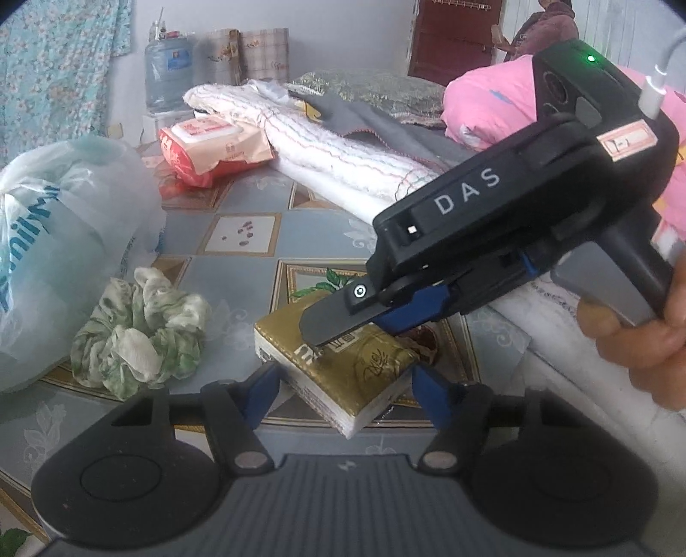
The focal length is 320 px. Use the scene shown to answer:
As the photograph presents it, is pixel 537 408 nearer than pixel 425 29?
Yes

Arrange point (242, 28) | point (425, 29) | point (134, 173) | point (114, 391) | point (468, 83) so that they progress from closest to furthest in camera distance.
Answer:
1. point (114, 391)
2. point (134, 173)
3. point (468, 83)
4. point (242, 28)
5. point (425, 29)

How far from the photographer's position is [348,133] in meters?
0.336

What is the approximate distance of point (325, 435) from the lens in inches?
5.83

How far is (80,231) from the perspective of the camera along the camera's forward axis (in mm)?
147

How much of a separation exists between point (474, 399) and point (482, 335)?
0.411 feet

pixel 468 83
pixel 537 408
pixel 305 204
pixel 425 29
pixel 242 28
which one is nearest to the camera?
pixel 537 408

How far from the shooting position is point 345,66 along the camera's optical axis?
177.9cm

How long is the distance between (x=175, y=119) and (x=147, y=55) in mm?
413

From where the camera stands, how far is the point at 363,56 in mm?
1805

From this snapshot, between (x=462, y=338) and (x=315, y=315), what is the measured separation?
0.362ft

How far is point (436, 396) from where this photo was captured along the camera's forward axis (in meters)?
0.108

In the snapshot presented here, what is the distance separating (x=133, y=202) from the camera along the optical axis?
0.641 ft

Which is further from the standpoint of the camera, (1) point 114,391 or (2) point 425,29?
(2) point 425,29

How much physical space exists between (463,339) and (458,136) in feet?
1.467

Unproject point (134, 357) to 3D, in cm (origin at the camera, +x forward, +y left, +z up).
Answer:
(13.0, 10.4, -3.2)

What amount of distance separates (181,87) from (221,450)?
1.746 m

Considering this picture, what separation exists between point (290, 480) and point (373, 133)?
34.2 centimetres

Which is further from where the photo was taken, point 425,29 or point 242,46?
point 425,29

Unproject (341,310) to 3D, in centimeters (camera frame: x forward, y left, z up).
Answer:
(13.1, 0.2, -0.8)

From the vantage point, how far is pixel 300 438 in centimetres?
14.5

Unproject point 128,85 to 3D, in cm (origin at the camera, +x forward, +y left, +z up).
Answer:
(111.1, 113.2, 107.3)

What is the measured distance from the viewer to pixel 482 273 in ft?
0.513
